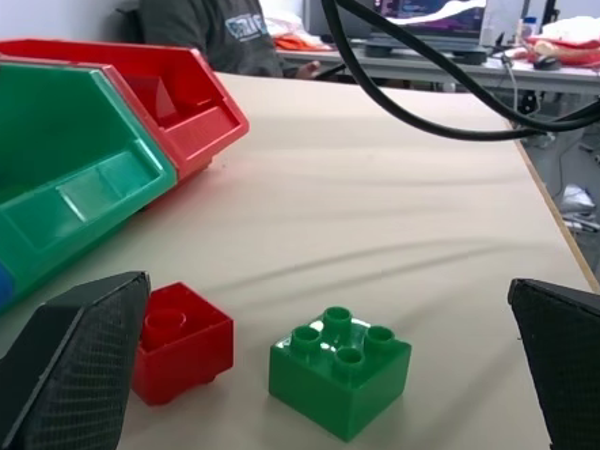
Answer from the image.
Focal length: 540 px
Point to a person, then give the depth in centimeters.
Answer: column 205, row 8, 117 cm
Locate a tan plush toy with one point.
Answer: I can't see the tan plush toy here.
